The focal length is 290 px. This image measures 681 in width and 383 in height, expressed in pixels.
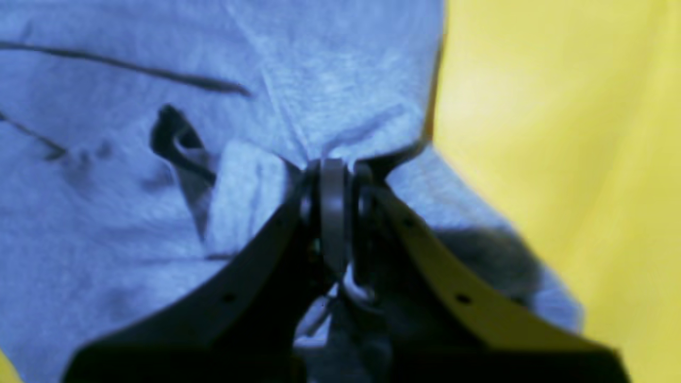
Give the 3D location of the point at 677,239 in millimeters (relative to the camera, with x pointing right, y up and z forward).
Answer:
(143, -20, 121)

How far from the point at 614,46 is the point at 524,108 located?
0.150 ft

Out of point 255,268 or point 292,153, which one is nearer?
point 255,268

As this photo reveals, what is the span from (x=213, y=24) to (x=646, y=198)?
21.6 centimetres

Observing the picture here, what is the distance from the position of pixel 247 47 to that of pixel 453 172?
11.6 centimetres

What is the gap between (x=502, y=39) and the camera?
0.136 metres

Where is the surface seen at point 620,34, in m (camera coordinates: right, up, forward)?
(0.123, 0.069, 0.126)

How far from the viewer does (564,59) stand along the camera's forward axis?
131mm

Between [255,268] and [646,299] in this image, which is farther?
[646,299]

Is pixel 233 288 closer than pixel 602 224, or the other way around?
pixel 233 288

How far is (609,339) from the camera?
12.3cm

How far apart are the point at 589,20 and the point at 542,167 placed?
2.78 inches

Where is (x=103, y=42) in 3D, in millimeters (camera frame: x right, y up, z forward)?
(-130, 81, 157)

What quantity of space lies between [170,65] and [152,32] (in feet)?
0.068

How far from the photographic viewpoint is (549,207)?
129 millimetres

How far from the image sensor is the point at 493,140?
13.5 centimetres

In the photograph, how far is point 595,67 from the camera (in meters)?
0.128

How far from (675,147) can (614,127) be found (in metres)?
0.025

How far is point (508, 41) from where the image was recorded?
135 mm

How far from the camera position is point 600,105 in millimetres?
127

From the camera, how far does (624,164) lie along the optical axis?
0.125m
